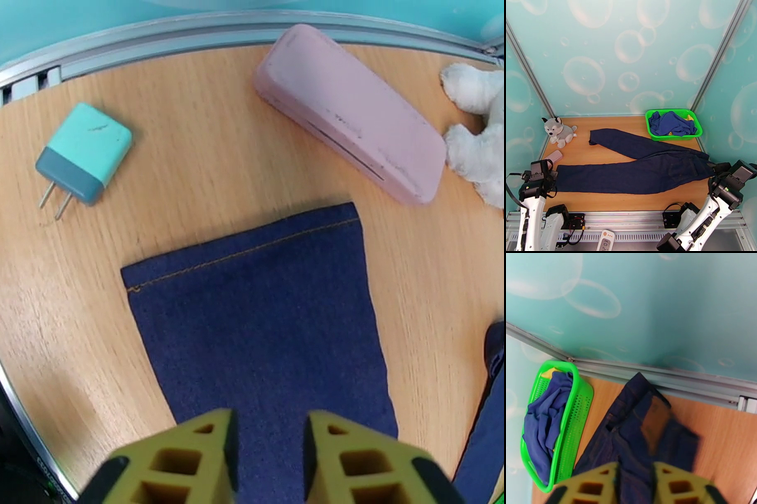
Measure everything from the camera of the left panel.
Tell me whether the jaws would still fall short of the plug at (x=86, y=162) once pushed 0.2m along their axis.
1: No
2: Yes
1: No
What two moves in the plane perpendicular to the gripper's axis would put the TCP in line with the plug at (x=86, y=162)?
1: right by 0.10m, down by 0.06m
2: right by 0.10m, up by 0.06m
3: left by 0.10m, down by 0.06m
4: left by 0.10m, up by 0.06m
4: left by 0.10m, up by 0.06m
